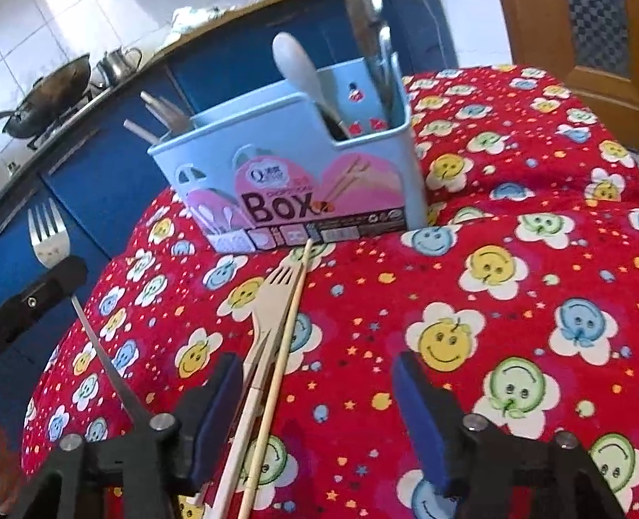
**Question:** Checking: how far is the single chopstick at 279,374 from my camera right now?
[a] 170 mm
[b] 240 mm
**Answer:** [a]

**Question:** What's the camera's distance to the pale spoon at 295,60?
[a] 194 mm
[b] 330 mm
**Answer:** [a]

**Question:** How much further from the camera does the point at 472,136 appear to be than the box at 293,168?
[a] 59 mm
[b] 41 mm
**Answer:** [a]

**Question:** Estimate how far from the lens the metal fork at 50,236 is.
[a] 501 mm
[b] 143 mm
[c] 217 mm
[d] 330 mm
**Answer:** [b]

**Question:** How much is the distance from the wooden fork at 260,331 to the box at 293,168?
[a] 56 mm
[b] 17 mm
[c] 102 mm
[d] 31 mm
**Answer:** [c]

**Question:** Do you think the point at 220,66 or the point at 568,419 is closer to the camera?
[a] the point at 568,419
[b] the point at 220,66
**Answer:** [a]

